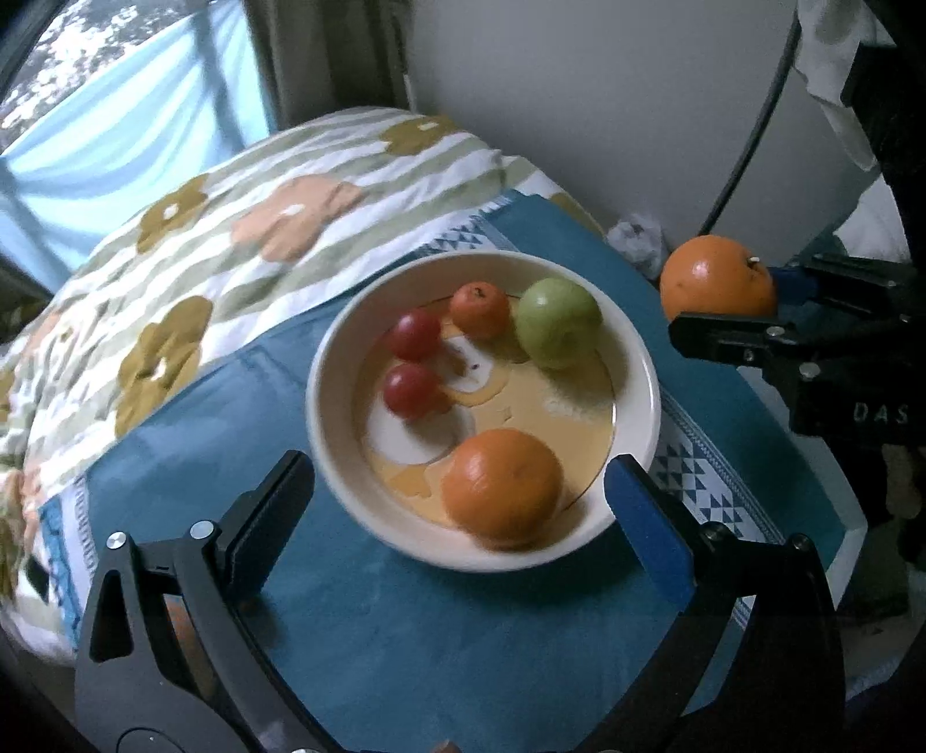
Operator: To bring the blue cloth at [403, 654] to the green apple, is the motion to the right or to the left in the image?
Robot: right
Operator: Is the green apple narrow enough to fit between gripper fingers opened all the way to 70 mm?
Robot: yep
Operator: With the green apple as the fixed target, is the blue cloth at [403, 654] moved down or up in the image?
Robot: up
